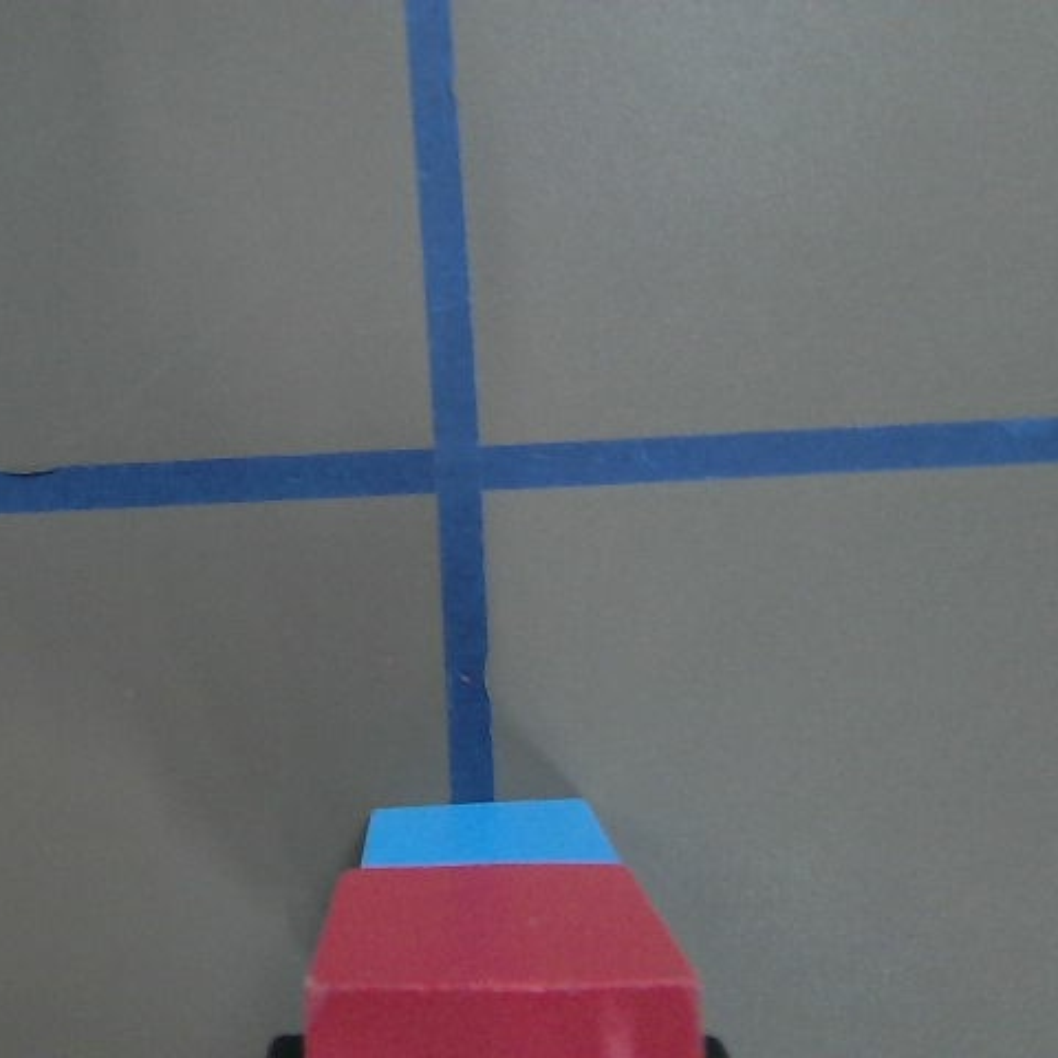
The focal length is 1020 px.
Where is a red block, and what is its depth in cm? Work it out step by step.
Pixel: (547, 959)
Endpoints: (316, 961), (686, 961)
Size in the image = 686 − 316 = 370 px
Actual size ≈ 5.2 cm
Distance from the camera = focal length × actual size / size in the image = 1020 × 5.2 / 370 = 14.3 cm
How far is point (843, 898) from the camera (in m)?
0.230
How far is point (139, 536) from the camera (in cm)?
23.0
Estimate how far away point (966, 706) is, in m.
0.229
